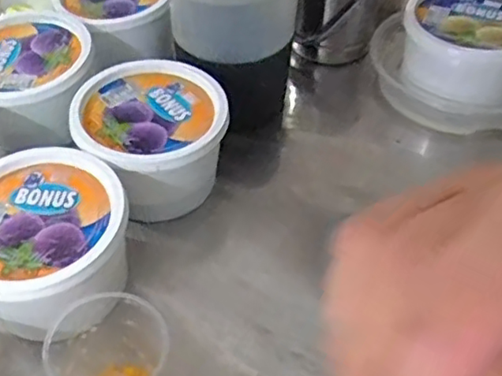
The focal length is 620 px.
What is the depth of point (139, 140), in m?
0.670
